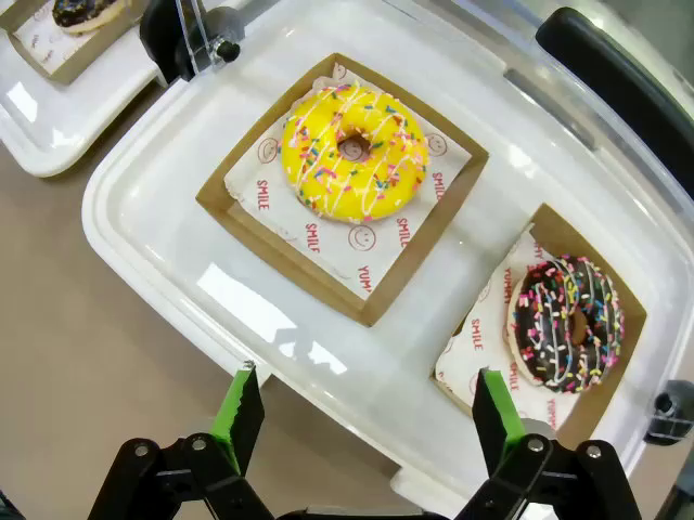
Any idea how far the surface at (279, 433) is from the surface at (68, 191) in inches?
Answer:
9.4 inches
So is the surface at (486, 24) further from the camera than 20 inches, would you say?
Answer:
no
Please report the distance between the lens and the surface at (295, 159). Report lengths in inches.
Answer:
9.0 inches
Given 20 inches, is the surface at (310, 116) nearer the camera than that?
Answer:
yes
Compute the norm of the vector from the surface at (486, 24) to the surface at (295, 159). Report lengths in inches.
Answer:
8.6 inches
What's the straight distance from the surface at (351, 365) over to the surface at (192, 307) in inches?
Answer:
4.1 inches
